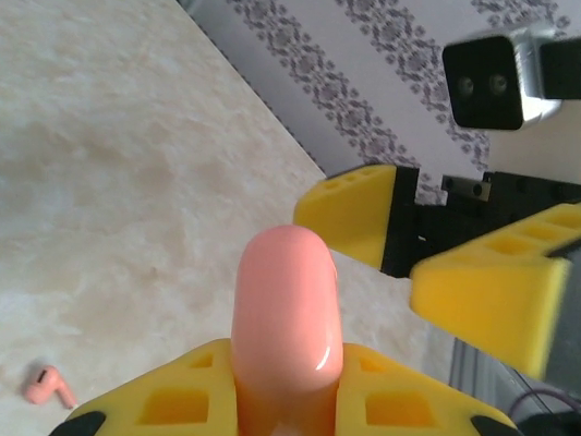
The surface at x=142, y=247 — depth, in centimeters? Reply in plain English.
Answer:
Maybe 37.4 cm.
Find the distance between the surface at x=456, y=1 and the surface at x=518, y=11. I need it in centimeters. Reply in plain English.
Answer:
Straight line: 8.1 cm.
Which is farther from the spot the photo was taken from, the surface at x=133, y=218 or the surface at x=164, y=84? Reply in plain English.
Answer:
The surface at x=164, y=84, by depth.
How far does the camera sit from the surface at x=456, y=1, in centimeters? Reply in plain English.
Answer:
The camera is 58.7 cm from the surface at x=456, y=1.
